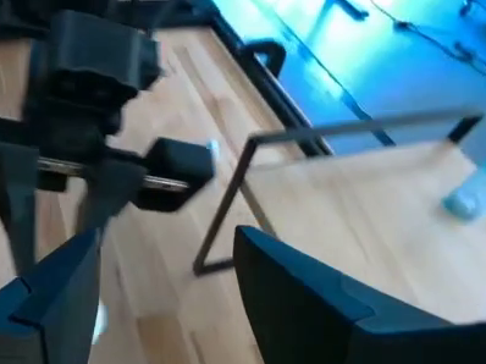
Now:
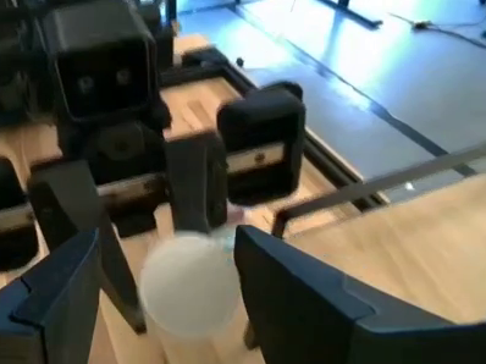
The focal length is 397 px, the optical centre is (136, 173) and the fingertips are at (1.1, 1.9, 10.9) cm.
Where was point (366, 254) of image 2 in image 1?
[321, 193]
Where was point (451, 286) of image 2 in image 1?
[388, 229]
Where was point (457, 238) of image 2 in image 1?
[402, 193]
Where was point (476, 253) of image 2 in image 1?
[414, 206]
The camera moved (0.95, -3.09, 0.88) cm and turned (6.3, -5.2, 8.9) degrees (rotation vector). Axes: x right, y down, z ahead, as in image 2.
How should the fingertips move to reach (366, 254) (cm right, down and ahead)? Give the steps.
Same point in image 1: (321, 193)
Lens distortion: small
Corrected for the turn = (321, 193) rotated by (-6.3, 5.2, -8.9) degrees = (373, 205)
Disparity in y = 205 - 254 = -49 px
Pixels from centre = 205 - 173 = 32 px
Depth = (focal length × move down - pixels from centre × move ahead) / disparity = (397 × (-3.09) - 32 × 0.88) / (-49) = (-1226.73 - 28.16) / (-49) = -1254.89 / (-49) = 25.6 cm
Right of the camera = (x - centre x) × depth / focal length = (366 - 136) × 25.6 / 397 = 14.8 cm
Down from the camera = (y - centre y) × depth / focal length = (254 - 173) × 25.6 / 397 = 5.2 cm
From the fingertips = (right, down, depth) - fingertips = (14.8, 5.2, 25.6) - (1.1, 1.9, 10.9) = (13.7, 3.3, 14.7) cm
Would closing now pinch that exact spot? no
